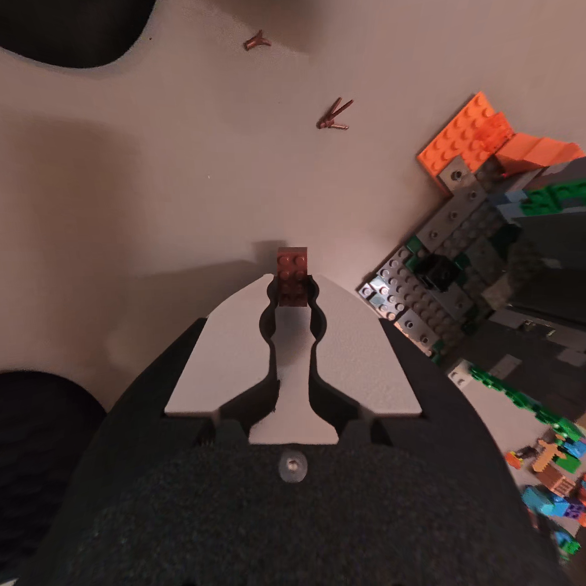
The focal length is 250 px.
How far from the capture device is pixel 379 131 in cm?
14.1

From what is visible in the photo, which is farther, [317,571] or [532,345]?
[532,345]

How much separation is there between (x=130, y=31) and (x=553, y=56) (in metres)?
0.230

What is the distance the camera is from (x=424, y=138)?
5.70 inches

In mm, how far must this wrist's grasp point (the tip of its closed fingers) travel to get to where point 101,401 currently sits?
144

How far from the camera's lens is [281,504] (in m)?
0.044

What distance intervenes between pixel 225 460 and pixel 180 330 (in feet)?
0.383

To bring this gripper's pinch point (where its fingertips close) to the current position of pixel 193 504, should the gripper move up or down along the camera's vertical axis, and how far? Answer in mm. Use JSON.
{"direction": "down", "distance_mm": 47}

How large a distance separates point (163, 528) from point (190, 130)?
0.517 feet

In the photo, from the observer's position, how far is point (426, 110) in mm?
142

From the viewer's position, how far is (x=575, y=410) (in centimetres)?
10.6

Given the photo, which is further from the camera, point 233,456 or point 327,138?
point 327,138

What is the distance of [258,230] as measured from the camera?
0.145 metres

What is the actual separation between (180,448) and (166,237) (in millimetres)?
118

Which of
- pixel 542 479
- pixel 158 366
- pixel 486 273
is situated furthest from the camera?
pixel 542 479

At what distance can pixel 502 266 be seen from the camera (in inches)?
6.35

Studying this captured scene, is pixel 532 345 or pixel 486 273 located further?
pixel 486 273

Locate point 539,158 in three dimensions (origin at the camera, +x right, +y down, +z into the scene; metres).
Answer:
(0.131, -0.072, 0.131)

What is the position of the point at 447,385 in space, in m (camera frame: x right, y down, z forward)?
(0.044, 0.026, 0.070)

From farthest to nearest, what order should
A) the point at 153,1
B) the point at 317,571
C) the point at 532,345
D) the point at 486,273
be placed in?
the point at 486,273, the point at 532,345, the point at 153,1, the point at 317,571

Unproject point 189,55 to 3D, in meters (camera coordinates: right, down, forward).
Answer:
(-0.052, -0.119, 0.123)

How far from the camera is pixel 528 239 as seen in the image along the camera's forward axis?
0.508ft

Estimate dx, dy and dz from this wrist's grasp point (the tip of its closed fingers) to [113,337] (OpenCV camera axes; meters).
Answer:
(-0.108, 0.035, 0.004)

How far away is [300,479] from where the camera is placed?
4.9cm

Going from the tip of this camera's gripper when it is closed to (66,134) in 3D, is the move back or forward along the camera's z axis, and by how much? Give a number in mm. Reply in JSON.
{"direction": "back", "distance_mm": 20}

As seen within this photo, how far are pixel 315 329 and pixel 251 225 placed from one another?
76 mm

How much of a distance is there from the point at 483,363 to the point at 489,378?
0.035 feet
